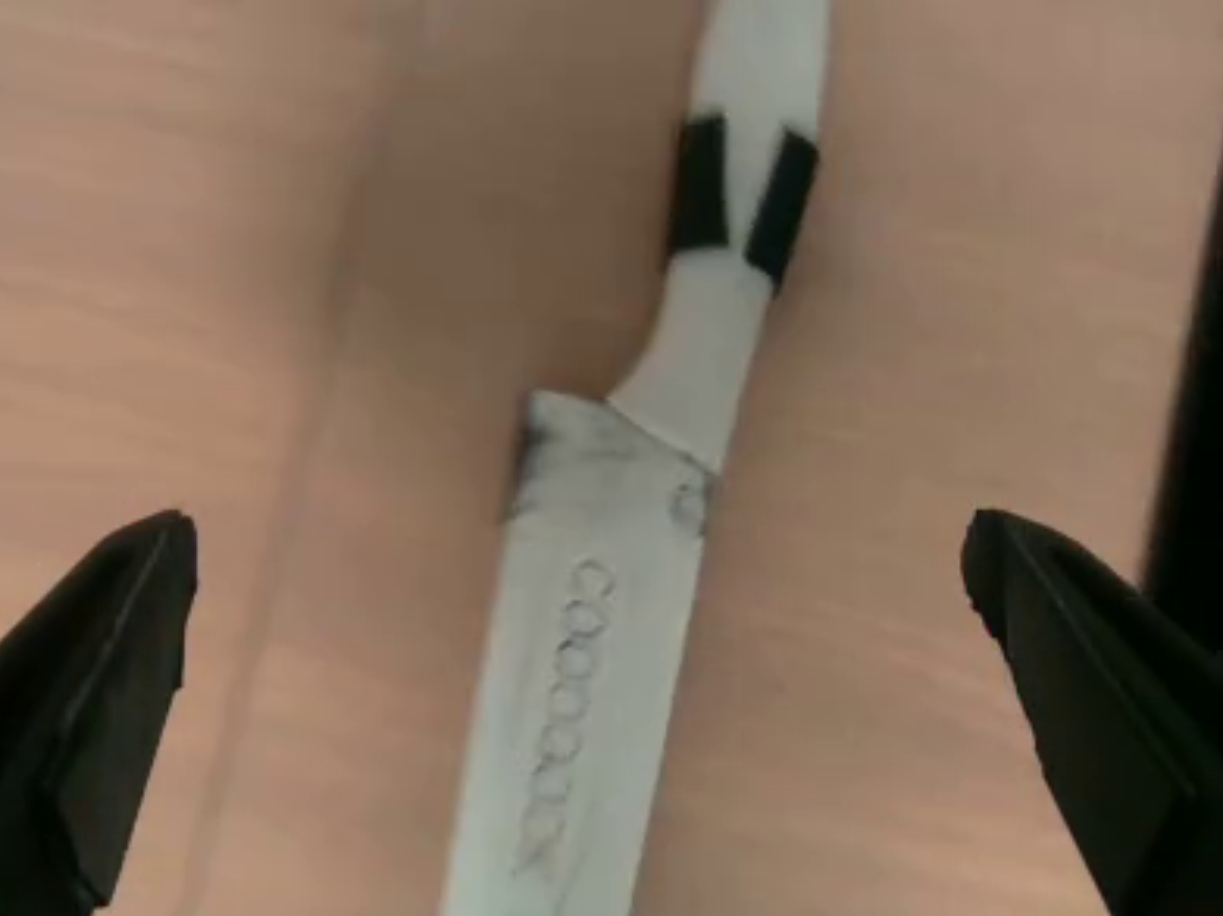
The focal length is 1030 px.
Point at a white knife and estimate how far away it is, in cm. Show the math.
Pixel: (624, 454)
Opposite edges: (507, 517), (698, 564)
Apparent size = √((698 − 507)² + (564 − 517)²) = 197 px
Real size ≈ 4.5 cm
Depth = focal length × real size ÷ apparent size = 1030 × 4.5 ÷ 197 = 23.5 cm
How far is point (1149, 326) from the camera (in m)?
0.248
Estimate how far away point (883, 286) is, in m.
0.248
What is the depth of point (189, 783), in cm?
23.4
